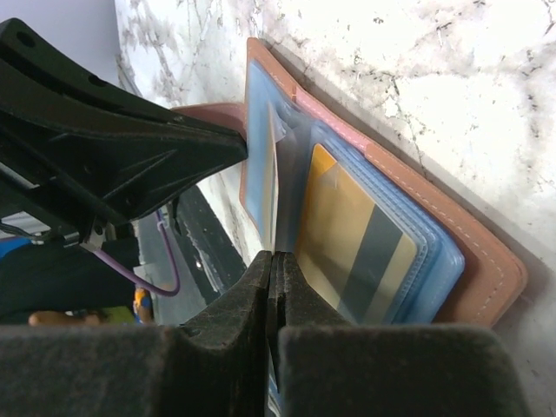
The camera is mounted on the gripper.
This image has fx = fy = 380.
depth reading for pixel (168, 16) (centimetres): 33.0
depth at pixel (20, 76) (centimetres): 16.3
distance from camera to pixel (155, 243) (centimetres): 68.2
